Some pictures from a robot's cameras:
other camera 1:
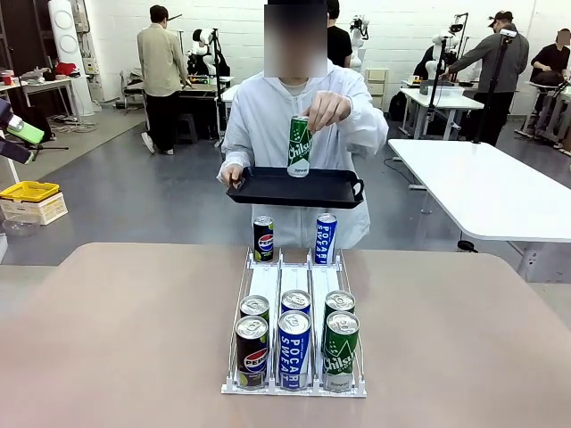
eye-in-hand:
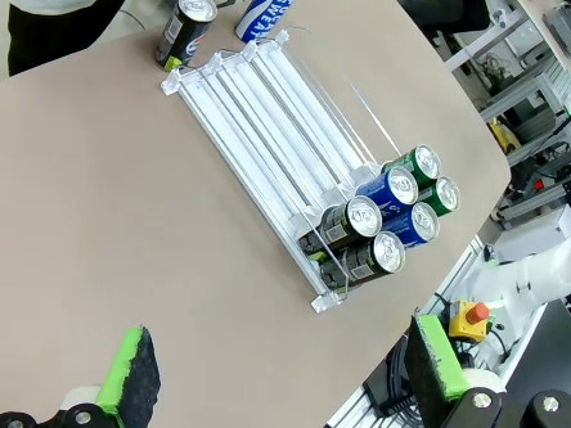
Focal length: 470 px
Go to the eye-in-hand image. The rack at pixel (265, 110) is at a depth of 26.8 in.
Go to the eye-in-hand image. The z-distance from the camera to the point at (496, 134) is 94.7 in.
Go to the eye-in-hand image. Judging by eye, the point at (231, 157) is 24.4 in from the camera.
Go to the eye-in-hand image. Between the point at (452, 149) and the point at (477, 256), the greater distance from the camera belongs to the point at (477, 256).
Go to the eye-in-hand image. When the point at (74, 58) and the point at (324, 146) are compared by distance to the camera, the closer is the point at (74, 58).
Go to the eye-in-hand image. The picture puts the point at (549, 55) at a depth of 87.4 in.
